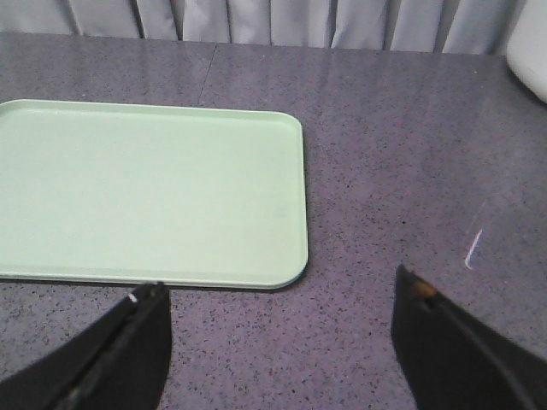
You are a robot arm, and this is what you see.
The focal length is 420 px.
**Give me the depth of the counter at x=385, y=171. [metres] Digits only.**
0.468

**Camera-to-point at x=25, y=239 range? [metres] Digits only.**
0.373

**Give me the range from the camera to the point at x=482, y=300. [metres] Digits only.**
0.346

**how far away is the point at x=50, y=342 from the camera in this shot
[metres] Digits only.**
0.306

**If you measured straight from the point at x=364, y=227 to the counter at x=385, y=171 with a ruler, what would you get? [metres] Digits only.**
0.095

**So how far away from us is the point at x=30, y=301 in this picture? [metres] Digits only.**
0.331

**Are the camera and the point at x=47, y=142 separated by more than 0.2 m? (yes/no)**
yes

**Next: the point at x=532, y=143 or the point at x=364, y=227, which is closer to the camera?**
point at x=364, y=227

